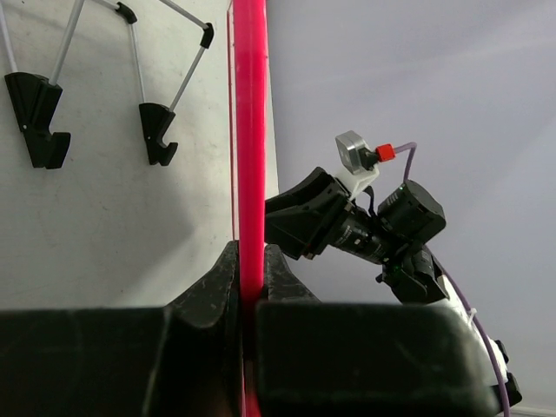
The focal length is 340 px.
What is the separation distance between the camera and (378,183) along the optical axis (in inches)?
32.33

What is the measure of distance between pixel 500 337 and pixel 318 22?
2.816 ft

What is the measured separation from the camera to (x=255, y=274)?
92 mm

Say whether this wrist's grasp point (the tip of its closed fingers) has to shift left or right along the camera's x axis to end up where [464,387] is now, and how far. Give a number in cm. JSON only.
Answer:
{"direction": "right", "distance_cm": 2.2}

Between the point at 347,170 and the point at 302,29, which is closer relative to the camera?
the point at 347,170

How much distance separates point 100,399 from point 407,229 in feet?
1.415

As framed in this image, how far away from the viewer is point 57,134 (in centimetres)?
25.2

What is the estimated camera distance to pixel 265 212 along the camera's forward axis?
1.420 feet

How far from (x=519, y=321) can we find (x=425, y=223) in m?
0.532

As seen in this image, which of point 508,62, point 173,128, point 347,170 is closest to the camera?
point 347,170

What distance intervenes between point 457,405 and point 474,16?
3.098 ft

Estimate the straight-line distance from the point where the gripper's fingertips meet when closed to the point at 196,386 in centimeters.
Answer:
9.4

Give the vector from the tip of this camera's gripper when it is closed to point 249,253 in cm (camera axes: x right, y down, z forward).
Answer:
(0.0, -0.6, -6.0)

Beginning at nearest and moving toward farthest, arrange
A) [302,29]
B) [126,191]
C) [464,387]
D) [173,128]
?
[464,387] < [126,191] < [173,128] < [302,29]

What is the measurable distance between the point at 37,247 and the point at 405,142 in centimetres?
75.2

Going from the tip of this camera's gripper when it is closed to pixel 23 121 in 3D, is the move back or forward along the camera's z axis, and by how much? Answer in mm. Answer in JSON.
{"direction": "forward", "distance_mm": 109}

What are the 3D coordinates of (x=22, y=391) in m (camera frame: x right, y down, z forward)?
(-0.022, 0.016, 0.030)

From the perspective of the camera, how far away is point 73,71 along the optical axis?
1.016 feet

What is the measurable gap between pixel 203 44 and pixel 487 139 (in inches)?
26.31

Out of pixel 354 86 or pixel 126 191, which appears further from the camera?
pixel 354 86

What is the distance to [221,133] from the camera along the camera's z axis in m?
0.581

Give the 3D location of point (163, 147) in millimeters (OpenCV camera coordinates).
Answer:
(-125, -75, 395)

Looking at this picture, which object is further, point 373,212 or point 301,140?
point 301,140

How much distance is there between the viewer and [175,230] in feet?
1.445

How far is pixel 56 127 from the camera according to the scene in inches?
11.44

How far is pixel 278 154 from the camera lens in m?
0.898

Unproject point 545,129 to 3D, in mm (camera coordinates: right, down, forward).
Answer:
(572, -171, 705)
